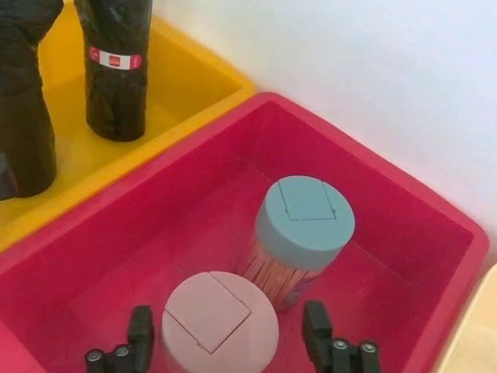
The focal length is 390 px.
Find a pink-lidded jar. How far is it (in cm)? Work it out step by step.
Pixel: (221, 325)
Opposite edges: (178, 286), (263, 371)
Size in pixels = √((263 - 178)² + (371 - 286)²) = 120 px
True size ≈ 4.8 cm
Distance = focal length · true size / size in pixels = 390 · 4.8 / 120 = 15.6 cm
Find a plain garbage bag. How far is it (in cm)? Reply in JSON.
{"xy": [0, 91], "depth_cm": 20.3}
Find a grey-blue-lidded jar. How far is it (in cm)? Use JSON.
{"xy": [302, 225], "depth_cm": 19.6}
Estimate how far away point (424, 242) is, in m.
0.25
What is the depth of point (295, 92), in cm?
28.4
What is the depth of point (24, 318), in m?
0.21
